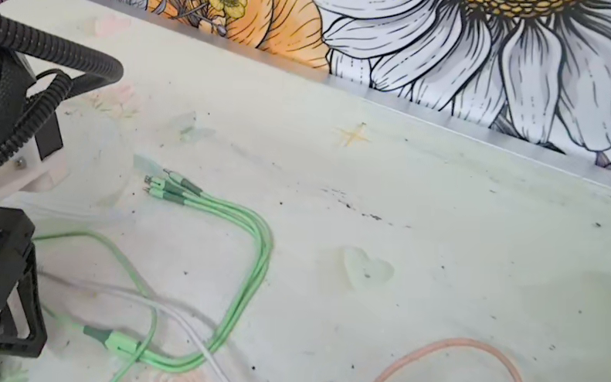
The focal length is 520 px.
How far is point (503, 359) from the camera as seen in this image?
389 millimetres

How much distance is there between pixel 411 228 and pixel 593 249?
114 mm

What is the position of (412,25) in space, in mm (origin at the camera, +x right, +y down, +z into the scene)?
(92, -146, 535)

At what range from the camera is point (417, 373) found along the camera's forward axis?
1.228 ft

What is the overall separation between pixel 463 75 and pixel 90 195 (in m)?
0.355

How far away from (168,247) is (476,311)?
0.685 feet

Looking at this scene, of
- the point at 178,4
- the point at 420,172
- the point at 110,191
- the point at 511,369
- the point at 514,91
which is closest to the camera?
the point at 511,369

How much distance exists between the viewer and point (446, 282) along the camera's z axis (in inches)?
16.60

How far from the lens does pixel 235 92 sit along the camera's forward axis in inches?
21.44

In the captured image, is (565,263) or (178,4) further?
(178,4)

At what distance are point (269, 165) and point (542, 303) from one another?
202 millimetres

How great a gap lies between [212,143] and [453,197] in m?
0.197

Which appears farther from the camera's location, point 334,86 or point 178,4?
point 178,4

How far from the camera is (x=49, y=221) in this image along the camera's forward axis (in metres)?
0.405

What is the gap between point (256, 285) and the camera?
396 mm

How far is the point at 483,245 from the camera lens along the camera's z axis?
44.8 centimetres

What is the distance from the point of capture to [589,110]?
20.44 inches

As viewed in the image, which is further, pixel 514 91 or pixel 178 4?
pixel 178 4

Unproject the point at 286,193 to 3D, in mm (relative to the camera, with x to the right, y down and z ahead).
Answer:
(-19, 2, 459)

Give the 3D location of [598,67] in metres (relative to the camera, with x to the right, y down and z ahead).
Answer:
(0.209, -0.094, 0.494)

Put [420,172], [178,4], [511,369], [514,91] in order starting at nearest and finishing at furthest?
[511,369] < [420,172] < [514,91] < [178,4]

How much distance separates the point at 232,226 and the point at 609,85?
0.308 m

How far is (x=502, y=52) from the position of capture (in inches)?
20.37
